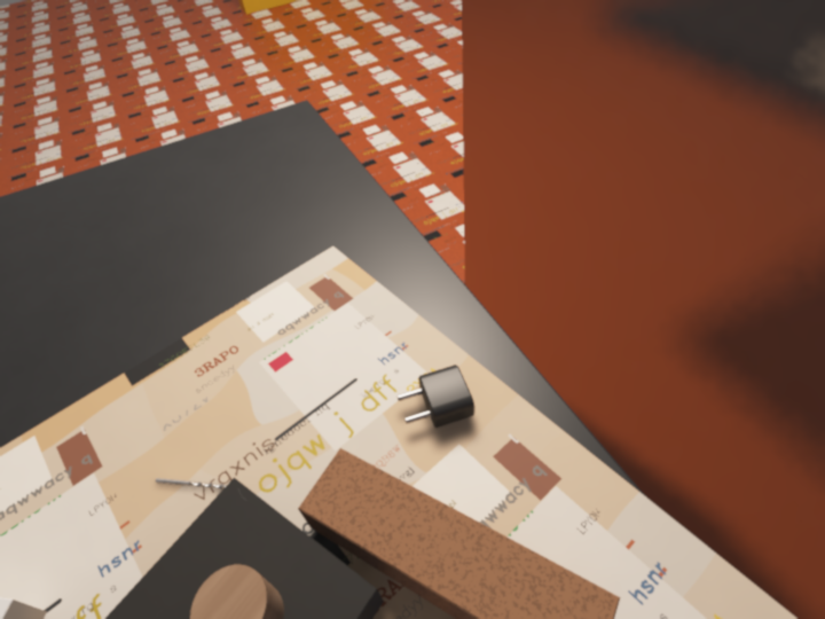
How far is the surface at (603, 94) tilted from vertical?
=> approximately 0 degrees
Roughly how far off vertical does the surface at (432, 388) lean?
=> approximately 89 degrees
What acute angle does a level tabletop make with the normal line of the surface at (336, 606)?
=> approximately 90 degrees
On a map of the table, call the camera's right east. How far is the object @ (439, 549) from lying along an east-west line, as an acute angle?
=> approximately 30 degrees
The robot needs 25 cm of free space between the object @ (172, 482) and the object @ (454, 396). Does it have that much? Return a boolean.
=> false
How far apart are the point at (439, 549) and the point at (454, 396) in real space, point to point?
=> approximately 10 cm
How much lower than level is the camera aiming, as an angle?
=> approximately 48 degrees
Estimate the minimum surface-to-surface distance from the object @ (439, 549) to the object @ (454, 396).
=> approximately 4 cm
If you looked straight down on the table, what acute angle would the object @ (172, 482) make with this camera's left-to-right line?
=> approximately 7 degrees
